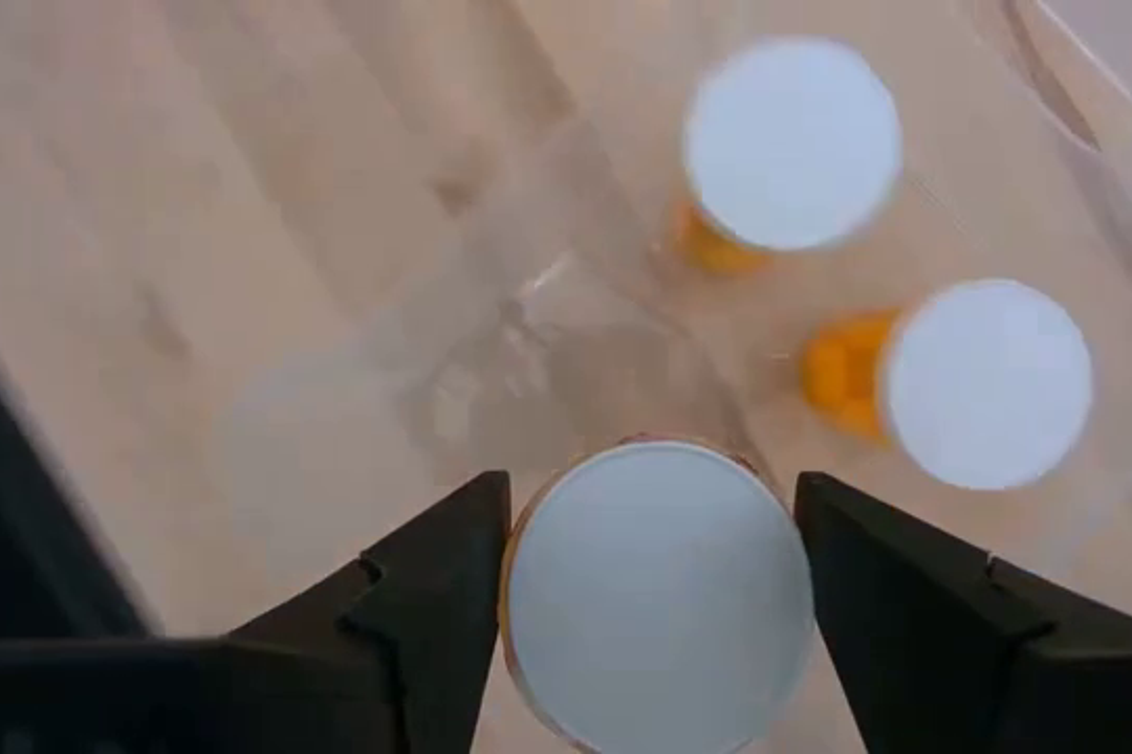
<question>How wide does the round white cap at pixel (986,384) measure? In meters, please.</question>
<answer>About 0.047 m.</answer>
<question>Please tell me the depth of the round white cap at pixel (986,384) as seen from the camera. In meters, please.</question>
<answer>About 0.149 m.</answer>
